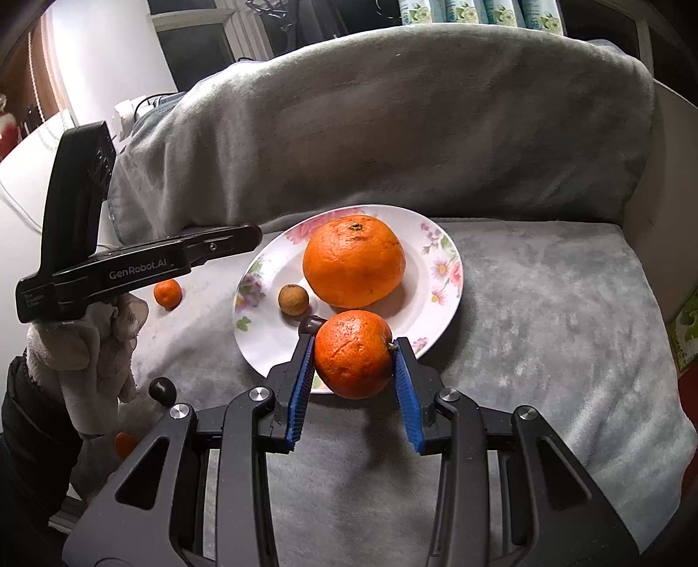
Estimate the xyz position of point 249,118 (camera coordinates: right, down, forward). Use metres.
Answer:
(-0.099, -0.154, 0.217)

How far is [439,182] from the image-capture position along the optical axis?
9.35 inches

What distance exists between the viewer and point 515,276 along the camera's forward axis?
7.36 inches

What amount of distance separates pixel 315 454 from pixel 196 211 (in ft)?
1.186

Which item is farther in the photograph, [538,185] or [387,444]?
[538,185]

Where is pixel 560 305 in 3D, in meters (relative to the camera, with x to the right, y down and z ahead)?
(0.158, 0.023, 0.156)

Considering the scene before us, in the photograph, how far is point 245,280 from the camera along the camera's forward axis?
22.2cm

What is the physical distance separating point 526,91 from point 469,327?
0.651 ft

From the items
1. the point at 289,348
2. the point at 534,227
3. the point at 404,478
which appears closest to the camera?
the point at 404,478

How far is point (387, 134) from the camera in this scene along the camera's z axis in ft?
0.707

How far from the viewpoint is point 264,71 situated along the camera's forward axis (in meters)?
0.189

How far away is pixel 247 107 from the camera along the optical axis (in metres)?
0.210

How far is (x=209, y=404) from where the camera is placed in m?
0.175

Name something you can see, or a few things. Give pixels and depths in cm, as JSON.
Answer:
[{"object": "dark fruit", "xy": [311, 324], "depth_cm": 18.3}, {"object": "small brown round fruit", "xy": [293, 298], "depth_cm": 20.0}, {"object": "small mandarin", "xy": [167, 293], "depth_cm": 26.0}]

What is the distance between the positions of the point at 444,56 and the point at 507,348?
0.222m

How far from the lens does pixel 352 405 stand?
0.154 metres

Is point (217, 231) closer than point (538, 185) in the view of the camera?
Yes

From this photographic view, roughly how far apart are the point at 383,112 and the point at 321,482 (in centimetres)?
27.6
